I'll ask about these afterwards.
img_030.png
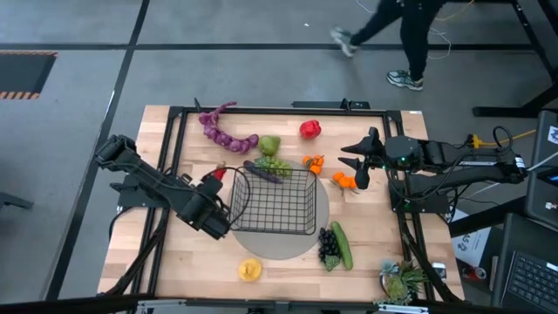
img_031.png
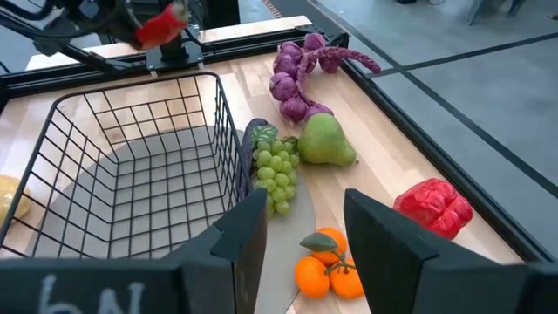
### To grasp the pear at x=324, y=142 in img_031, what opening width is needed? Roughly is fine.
3 inches

